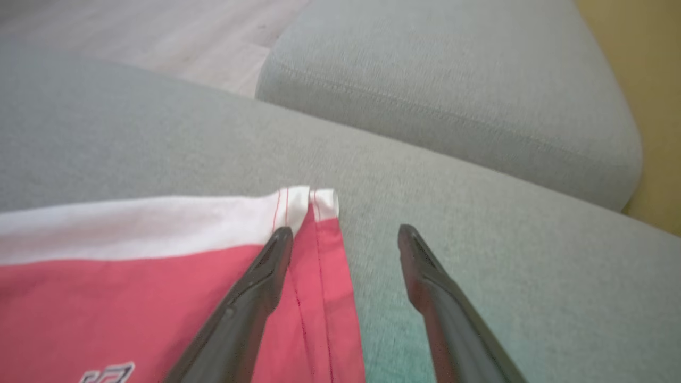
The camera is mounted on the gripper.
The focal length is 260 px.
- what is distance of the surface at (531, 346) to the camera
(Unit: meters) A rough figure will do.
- 0.14 m.
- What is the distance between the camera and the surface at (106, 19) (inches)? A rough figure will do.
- 41 in.
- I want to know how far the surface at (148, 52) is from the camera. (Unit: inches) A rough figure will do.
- 36 in.
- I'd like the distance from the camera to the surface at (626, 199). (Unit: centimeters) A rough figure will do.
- 33 cm.
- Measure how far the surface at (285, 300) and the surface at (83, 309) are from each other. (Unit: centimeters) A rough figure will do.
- 9 cm.
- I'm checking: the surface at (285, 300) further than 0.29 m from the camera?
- No.
